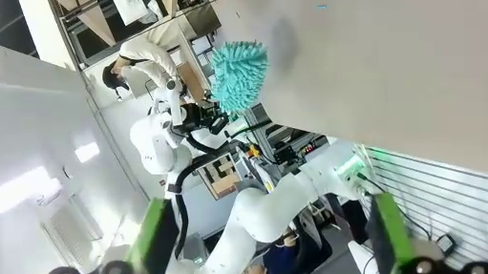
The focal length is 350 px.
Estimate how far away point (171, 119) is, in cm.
89.7
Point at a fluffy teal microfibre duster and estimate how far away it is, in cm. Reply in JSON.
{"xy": [241, 61], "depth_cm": 68.0}
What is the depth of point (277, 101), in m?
0.983
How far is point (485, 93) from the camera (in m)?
0.291
